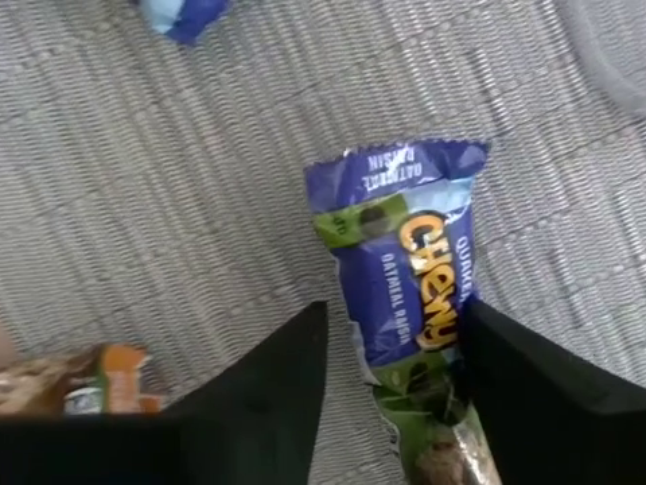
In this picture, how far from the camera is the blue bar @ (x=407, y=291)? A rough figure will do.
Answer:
9 centimetres
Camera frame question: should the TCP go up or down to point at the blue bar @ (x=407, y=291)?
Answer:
up
